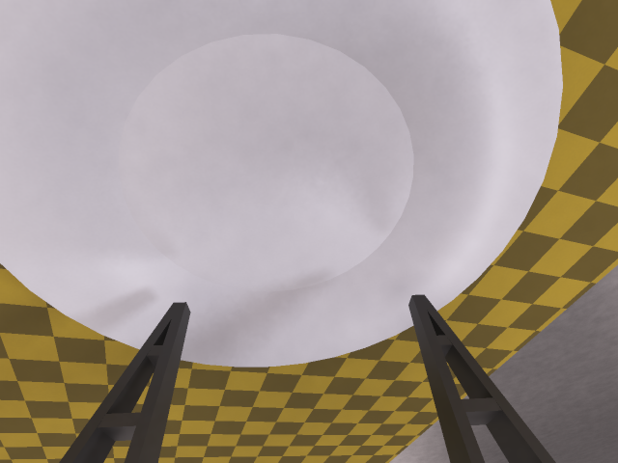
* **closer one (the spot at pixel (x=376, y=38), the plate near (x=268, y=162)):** The spot at pixel (x=376, y=38)
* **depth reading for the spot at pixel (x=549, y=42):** 7.5 centimeters
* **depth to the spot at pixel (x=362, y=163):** 10.2 centimeters
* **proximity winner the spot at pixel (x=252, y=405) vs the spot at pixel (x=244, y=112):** The spot at pixel (x=244, y=112)
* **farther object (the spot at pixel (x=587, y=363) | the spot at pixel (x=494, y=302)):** The spot at pixel (x=587, y=363)
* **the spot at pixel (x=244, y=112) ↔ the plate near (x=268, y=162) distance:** 1.6 centimeters
